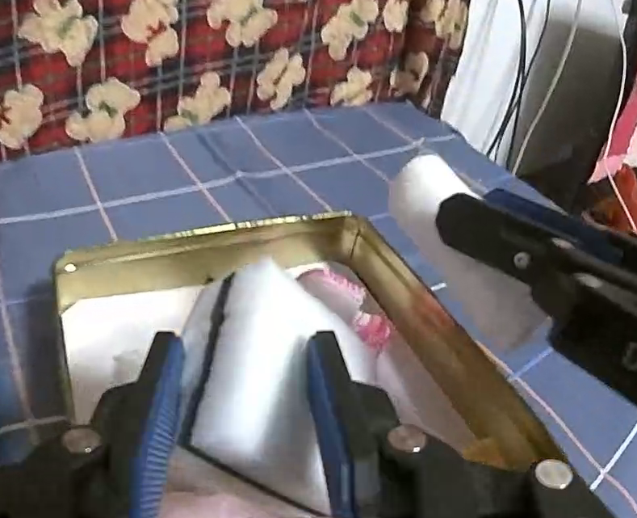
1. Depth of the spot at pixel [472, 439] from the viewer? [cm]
25.0 centimeters
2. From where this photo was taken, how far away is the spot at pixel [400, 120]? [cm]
59.9 centimeters
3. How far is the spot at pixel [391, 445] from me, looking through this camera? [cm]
8.2 centimeters
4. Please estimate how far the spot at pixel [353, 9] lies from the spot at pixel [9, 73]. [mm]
381 millimeters
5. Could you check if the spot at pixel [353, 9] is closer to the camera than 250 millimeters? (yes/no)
no
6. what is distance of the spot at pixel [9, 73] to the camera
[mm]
343 millimeters
